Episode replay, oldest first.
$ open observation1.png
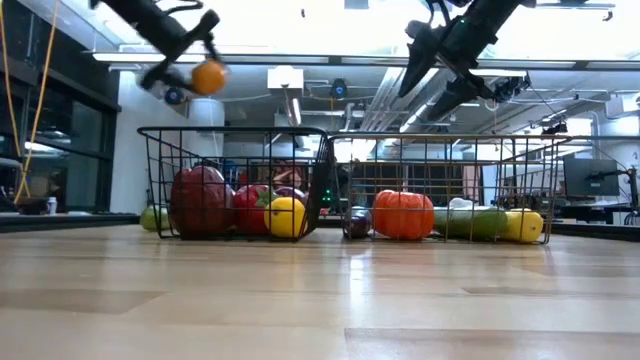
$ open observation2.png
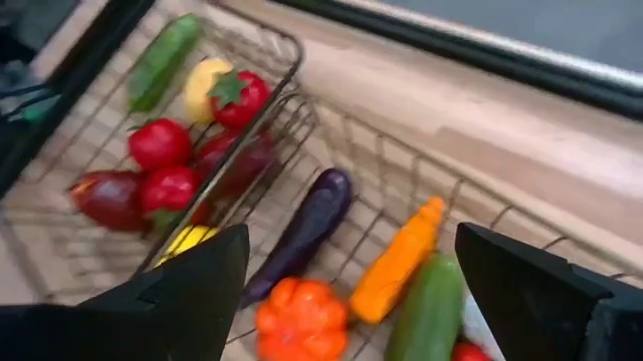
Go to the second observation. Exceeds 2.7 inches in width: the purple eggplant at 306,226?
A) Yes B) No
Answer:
B
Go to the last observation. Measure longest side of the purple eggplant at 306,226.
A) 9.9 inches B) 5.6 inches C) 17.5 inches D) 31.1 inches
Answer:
B
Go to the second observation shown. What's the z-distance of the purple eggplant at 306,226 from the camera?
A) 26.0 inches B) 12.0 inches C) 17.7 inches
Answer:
B
